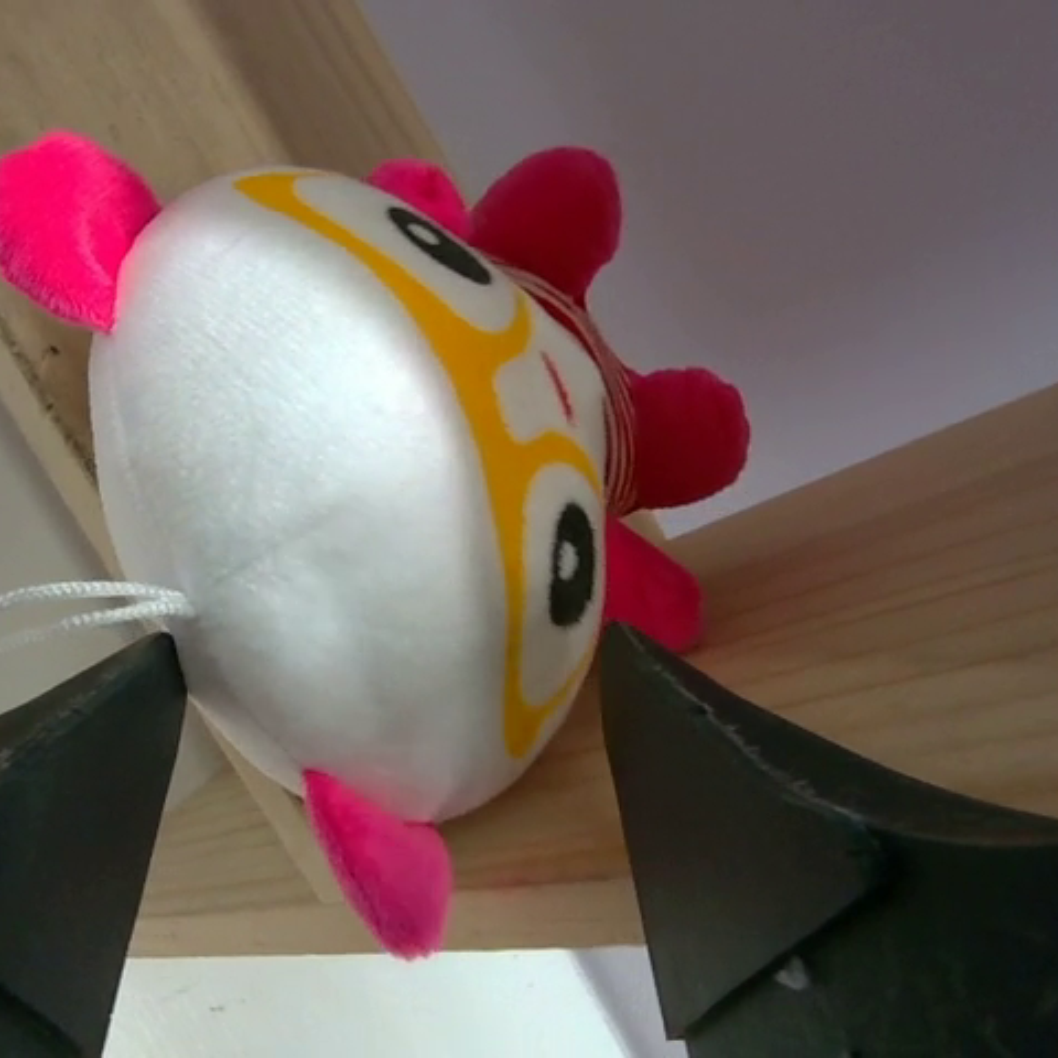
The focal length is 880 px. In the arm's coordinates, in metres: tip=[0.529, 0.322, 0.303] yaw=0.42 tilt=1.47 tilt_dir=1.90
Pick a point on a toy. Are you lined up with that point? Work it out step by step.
Toy: pixel (364, 441)
Where the gripper would land, going straight down: (390, 647)
Offset right in the picture: about -0.025 m
Offset up in the picture: about 0.019 m
Picture right, in the arm's axes = (cos(yaw), sin(yaw)) = (cos(0.42), sin(0.42)) = (0.913, 0.408)
Picture up, in the arm's axes = (-sin(yaw), cos(yaw)) = (-0.408, 0.913)
Move = offset right * picture right + offset up * picture up = -0.025 * (0.913, 0.408) + 0.019 * (-0.408, 0.913) = (-0.031, 0.007) m
Target = tip + move = (0.529, 0.322) + (-0.031, 0.007) = (0.498, 0.329) m
Length of the move = sqrt((-0.031)^2 + 0.007^2) = 0.032 m
Lined up (within 0.02 m)? 0.032 >= 0.02, so no
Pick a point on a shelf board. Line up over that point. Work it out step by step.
Shelf board: pixel (913, 605)
Where the gripper would land, going straight down: (390, 647)
Offset right in the picture: about 0.085 m
Offset up in the picture: about 0.014 m
Picture right, in the arm's axes = (cos(yaw), sin(yaw)) = (cos(0.42), sin(0.42)) = (0.913, 0.408)
Picture up, in the arm's axes = (-sin(yaw), cos(yaw)) = (-0.408, 0.913)
Move = offset right * picture right + offset up * picture up = 0.085 * (0.913, 0.408) + 0.014 * (-0.408, 0.913) = (0.072, 0.047) m
Target = tip + move = (0.529, 0.322) + (0.072, 0.047) = (0.601, 0.369) m
Length of the move = sqrt(0.072^2 + 0.047^2) = 0.086 m
Lined up before moving (within 0.02 m)? 0.086 >= 0.02, so no
